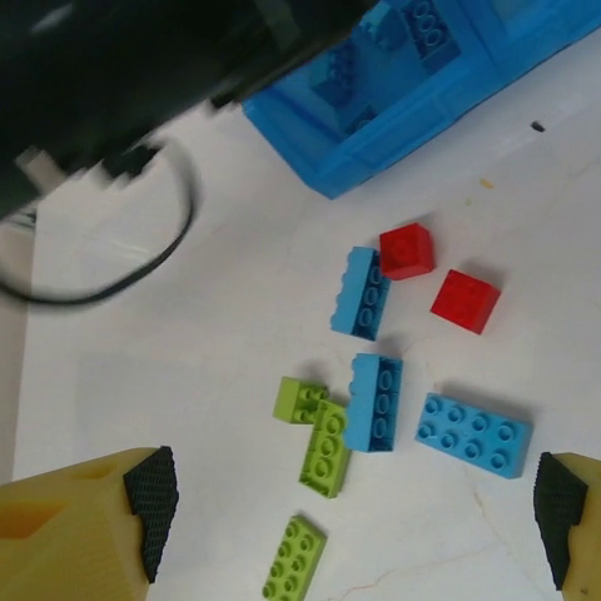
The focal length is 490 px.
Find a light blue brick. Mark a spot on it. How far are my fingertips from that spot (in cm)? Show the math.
Where the fingertips would meet: at (356, 476), depth ≈ 9.4 cm
Light blue brick: at (364, 284), depth ≈ 34.7 cm
Ahead = object depth − fingertip depth = 34.7 − 9.4 = 25.3 cm
Right of the fingertips ≈ 0.9 cm
Down from the fingertips ≈ -4.5 cm
Total distance = √(ahead² + right² + down²) = √(25.3² + 0.9² + (-4.5)²) = 25.7 cm
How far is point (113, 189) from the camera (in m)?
0.69
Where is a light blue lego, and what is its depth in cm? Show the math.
Pixel: (490, 441)
Opposite edges: (420, 418), (525, 453)
Span in pixels = √((525 − 420)² + (453 − 418)²) = 111 px
Actual span ≈ 6.4 cm
Depth = focal length × actual span / span in pixels = 490 × 6.4 / 111 = 28.3 cm
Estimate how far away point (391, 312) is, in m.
0.36
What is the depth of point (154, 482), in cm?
8.6
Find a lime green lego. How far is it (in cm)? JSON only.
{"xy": [303, 544], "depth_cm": 35.3}
